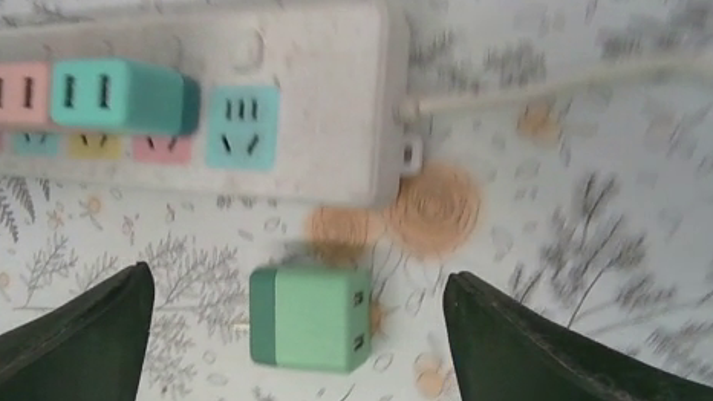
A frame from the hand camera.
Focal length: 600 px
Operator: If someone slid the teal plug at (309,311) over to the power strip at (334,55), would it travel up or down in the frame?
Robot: up
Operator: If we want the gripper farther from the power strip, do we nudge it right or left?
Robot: left
